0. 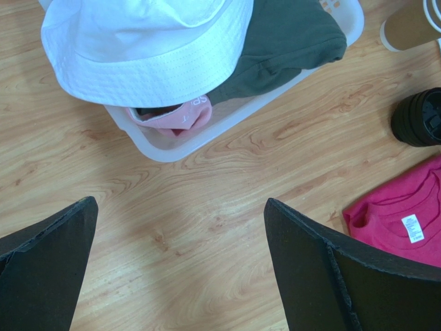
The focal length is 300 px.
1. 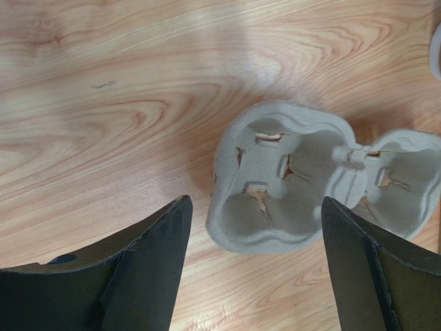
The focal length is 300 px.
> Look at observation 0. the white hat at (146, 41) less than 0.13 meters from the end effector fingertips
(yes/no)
no
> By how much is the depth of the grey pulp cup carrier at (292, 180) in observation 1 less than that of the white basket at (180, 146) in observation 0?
0.095 meters
